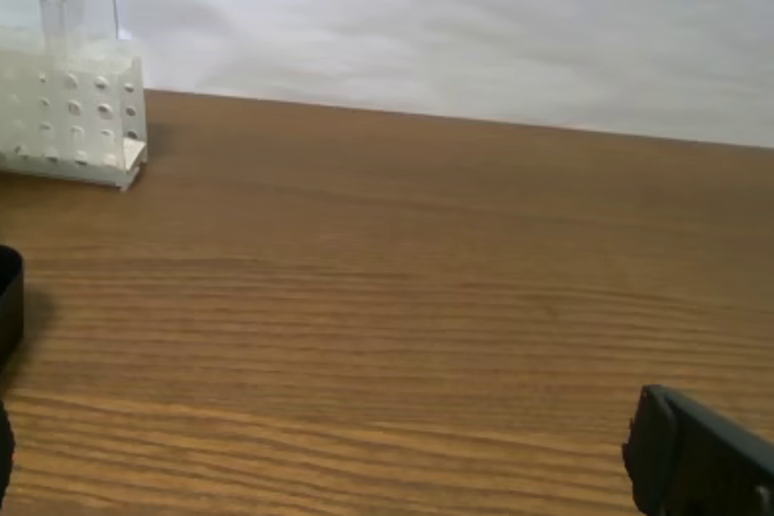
Report fingertip-to-rack at 14,106 range.
A: 0.724 meters
B: 0.416 meters
C: 1.262 meters
B: 0.416 meters
